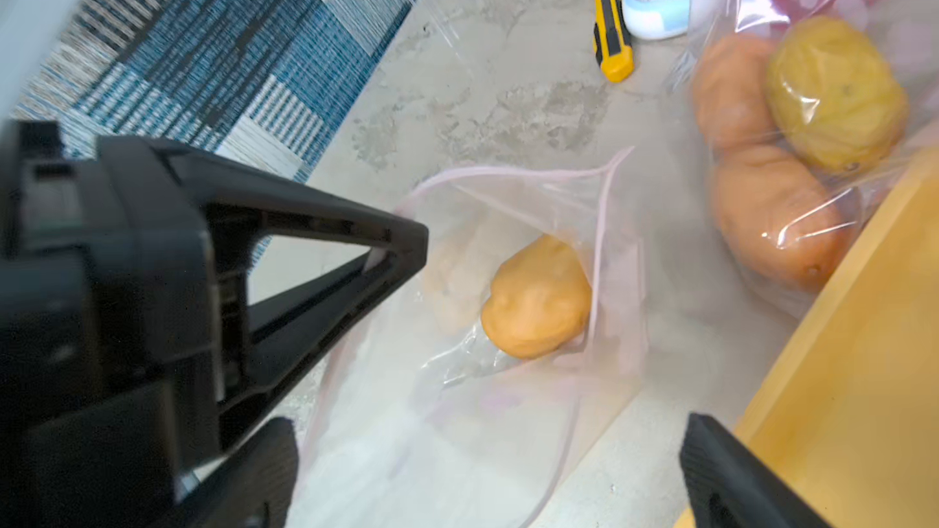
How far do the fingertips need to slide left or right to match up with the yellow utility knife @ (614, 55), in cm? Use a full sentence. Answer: Compared with the fingertips, the yellow utility knife @ (614, 55) sits off to the side by 12.0 cm right.
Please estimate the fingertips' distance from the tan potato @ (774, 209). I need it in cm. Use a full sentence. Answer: The tan potato @ (774, 209) sits 21.9 cm from the gripper's fingertips.
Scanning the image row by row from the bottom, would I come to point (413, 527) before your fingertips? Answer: Yep.
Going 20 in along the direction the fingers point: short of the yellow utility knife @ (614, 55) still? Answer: Nope.
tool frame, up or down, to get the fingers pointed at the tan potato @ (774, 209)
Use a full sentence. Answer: For pointing at the tan potato @ (774, 209), the required vertical shift in the end effector's frame is down.
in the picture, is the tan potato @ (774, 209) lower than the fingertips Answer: Nope.
